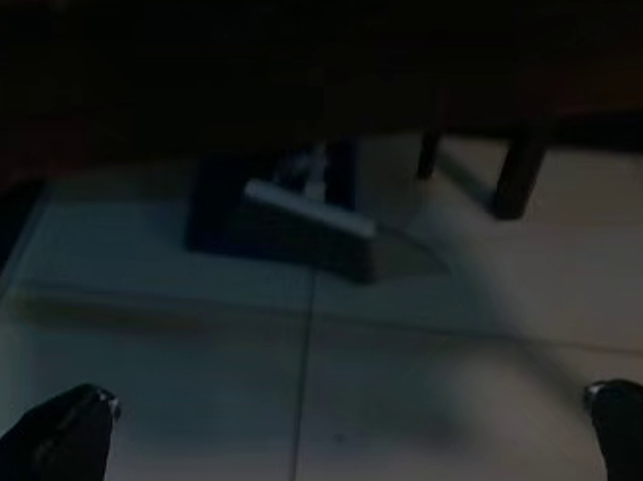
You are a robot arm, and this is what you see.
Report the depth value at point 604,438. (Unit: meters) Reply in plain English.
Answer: The depth of point 604,438 is 0.109 m.
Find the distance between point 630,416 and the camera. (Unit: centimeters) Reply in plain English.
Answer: The depth of point 630,416 is 10.2 cm.
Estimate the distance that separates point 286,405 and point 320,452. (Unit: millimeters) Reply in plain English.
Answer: The 3D distance between point 286,405 and point 320,452 comes to 81 mm.
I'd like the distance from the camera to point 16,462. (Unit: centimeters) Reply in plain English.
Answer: Relative to the camera, point 16,462 sits at a depth of 8.3 cm.
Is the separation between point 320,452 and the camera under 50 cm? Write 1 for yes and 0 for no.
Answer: 0
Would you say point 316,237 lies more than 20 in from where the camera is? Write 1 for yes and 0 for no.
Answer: 1
